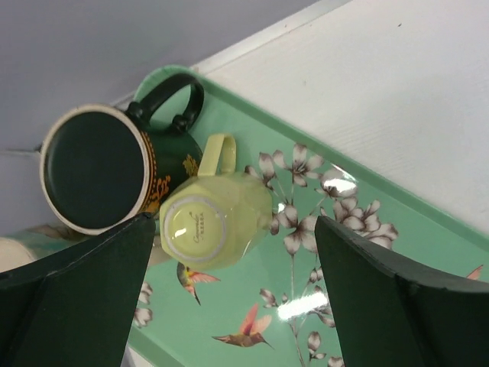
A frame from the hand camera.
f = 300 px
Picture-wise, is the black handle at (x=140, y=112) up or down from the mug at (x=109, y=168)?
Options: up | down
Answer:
up
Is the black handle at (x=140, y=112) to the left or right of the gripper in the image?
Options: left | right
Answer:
left
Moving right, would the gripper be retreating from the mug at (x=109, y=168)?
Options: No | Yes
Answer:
Yes
